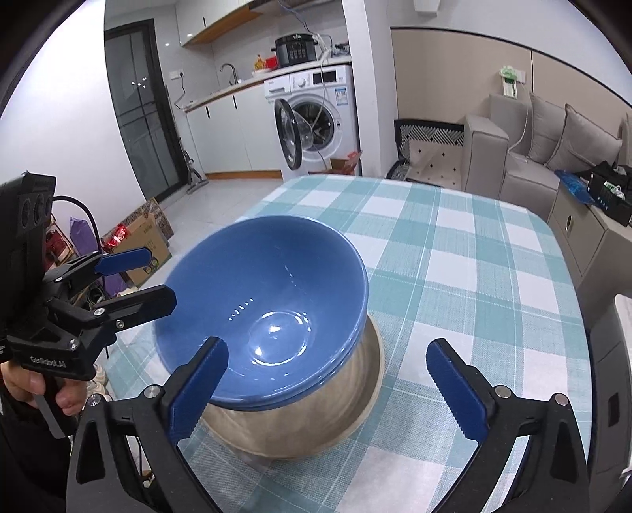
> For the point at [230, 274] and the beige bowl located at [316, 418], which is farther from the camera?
the point at [230, 274]
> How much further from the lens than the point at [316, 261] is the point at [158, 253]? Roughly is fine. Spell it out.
ninety-seven centimetres
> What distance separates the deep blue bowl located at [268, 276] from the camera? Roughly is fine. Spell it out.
twenty-three centimetres
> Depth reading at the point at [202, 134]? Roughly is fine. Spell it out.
one hundred eighty-nine centimetres
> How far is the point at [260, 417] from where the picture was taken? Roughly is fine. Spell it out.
nineteen centimetres
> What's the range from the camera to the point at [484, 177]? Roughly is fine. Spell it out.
ninety-one centimetres
